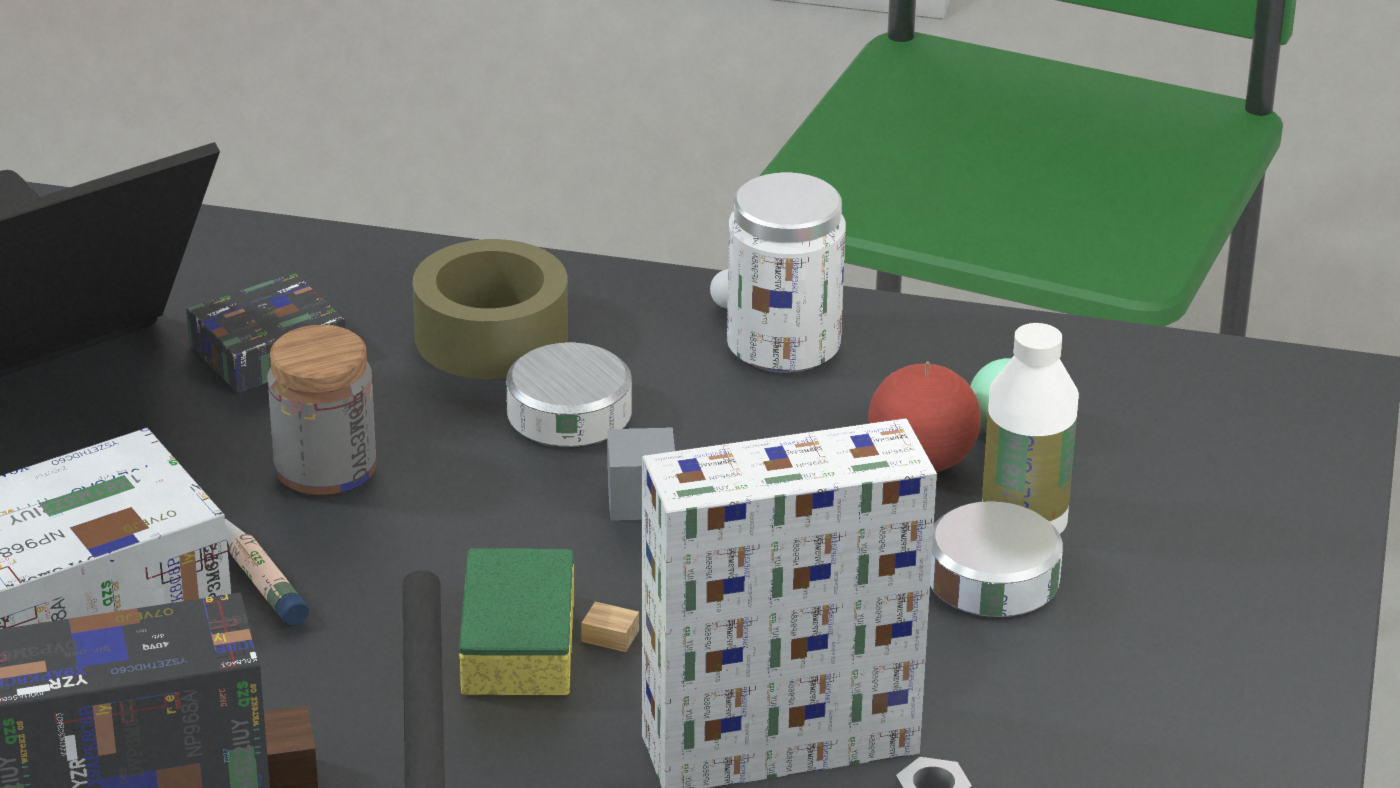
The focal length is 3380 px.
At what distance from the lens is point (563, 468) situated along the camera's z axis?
225.8 centimetres

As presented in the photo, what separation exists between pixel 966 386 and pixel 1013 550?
15.2 centimetres

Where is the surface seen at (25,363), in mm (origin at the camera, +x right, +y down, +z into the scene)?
(-469, -21, 2346)

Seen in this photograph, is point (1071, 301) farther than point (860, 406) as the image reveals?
Yes

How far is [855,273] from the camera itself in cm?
397.0

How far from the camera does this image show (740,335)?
2.349m

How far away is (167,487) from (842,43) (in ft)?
8.014

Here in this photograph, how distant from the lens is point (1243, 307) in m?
3.483

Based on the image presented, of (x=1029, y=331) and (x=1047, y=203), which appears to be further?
(x=1047, y=203)

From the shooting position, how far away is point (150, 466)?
2.133 metres

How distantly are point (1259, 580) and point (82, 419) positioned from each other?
798mm

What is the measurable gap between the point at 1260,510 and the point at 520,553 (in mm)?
495

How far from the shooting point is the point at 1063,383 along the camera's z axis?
2144 millimetres

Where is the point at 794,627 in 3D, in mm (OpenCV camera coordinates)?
(54, 134, 1937)

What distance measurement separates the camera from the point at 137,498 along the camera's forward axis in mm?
2104

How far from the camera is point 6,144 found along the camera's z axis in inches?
165.40

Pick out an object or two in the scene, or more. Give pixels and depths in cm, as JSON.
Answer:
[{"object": "sponge", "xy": [517, 622], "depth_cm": 205.7}, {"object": "can", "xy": [568, 395], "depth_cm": 226.7}]

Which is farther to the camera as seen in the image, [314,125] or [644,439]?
[314,125]
